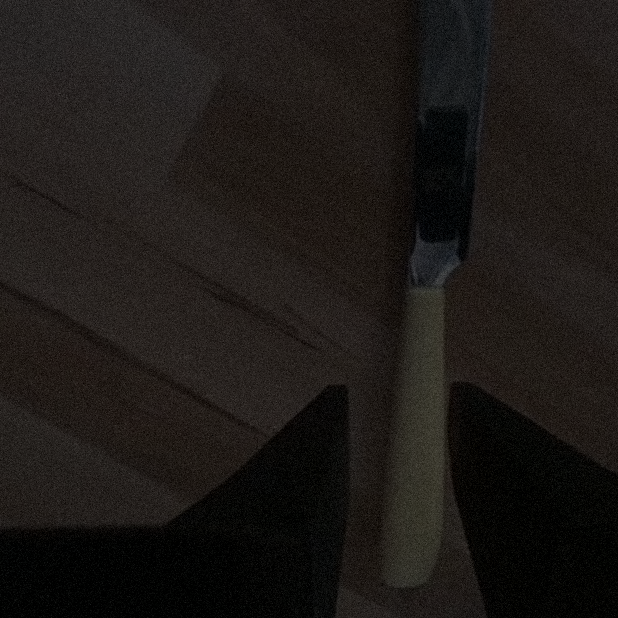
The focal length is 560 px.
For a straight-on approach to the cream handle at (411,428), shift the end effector 1.1 cm right and 3.5 cm down.
